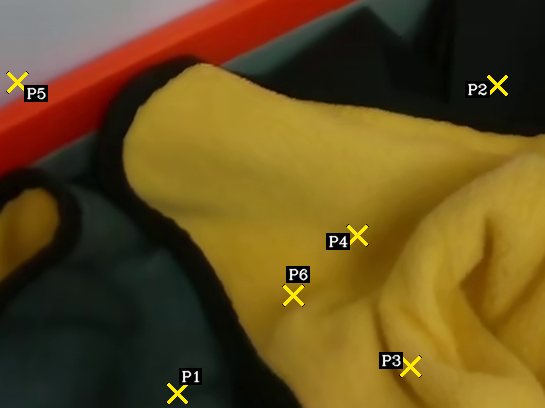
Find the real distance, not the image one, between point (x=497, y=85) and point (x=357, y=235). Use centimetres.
8.3
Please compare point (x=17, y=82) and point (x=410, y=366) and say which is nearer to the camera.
point (x=410, y=366)
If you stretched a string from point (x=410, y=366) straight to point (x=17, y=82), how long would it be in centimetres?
14.3
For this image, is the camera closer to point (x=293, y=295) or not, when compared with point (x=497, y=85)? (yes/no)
Yes
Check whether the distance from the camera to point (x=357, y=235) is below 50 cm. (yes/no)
Yes
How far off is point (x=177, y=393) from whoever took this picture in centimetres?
23.9
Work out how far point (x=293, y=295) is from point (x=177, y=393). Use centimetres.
4.6
